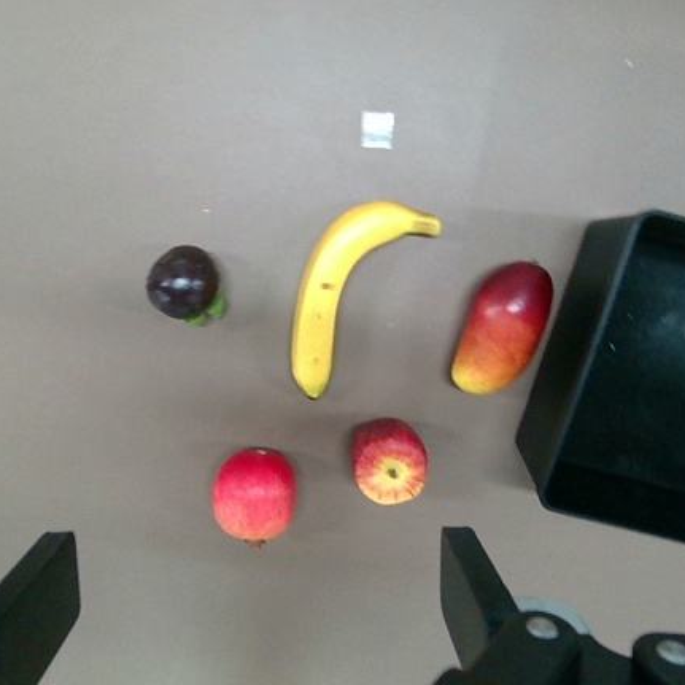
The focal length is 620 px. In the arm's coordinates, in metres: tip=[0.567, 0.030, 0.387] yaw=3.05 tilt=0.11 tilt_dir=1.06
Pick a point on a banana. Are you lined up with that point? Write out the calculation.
Banana: pixel (369, 224)
Going straight down, the gripper lands at: (308, 306)
Offset right in the image ~ 0.051 m
Offset up in the image ~ 0.067 m
Image right, in the arm's axes = (cos(yaw), sin(yaw)) = (cos(3.05), sin(3.05)) = (-0.996, 0.091)
Image up, in the arm's axes = (-sin(yaw), cos(yaw)) = (-0.091, -0.996)
Move = offset right * image right + offset up * image up = 0.051 * (-0.996, 0.091) + 0.067 * (-0.091, -0.996) = (-0.057, -0.062) m
New position = tip + move = (0.567, 0.030) + (-0.057, -0.062) = (0.510, -0.032) m
Distance to move = sqrt((-0.057)**2 + (-0.062)**2) = 0.084 m
Lined up (within 0.02 m)? 0.084 >= 0.02, so no
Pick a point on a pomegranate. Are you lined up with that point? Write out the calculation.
Pomegranate: pixel (256, 482)
Going straight down, the gripper lands at: (308, 306)
Offset right in the image ~ -0.046 m
Offset up in the image ~ -0.147 m
Image right, in the arm's axes = (cos(yaw), sin(yaw)) = (cos(3.05), sin(3.05)) = (-0.996, 0.091)
Image up, in the arm's axes = (-sin(yaw), cos(yaw)) = (-0.091, -0.996)
Move = offset right * image right + offset up * image up = -0.046 * (-0.996, 0.091) + (-0.147) * (-0.091, -0.996) = (0.059, 0.142) m
New position = tip + move = (0.567, 0.030) + (0.059, 0.142) = (0.626, 0.172) m
Distance to move = sqrt(0.059**2 + 0.142**2) = 0.154 m
Lined up (within 0.02 m)? 0.154 >= 0.02, so no
